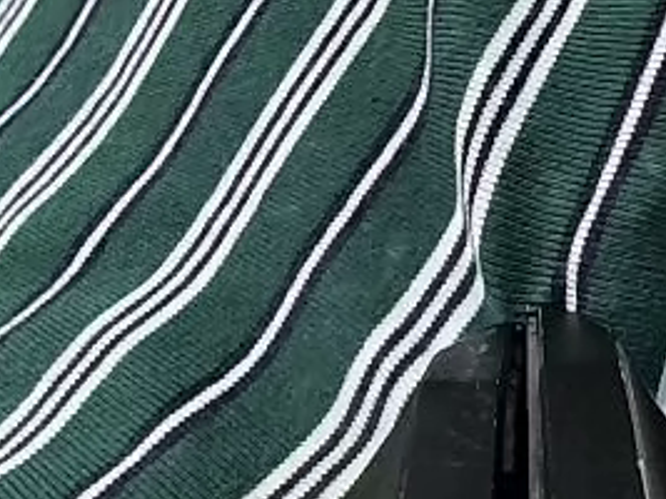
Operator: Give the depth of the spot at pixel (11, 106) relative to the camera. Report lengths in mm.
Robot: The range from the camera to the spot at pixel (11, 106) is 213 millimetres.
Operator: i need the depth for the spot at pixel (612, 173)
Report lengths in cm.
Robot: Measured from the camera, the spot at pixel (612, 173) is 9.6 centimetres away.
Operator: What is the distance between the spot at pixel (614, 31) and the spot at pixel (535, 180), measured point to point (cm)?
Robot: The actual distance between the spot at pixel (614, 31) and the spot at pixel (535, 180) is close to 2.4 centimetres.
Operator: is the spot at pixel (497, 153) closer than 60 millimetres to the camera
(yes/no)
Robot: no
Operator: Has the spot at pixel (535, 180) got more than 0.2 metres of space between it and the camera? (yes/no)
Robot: no
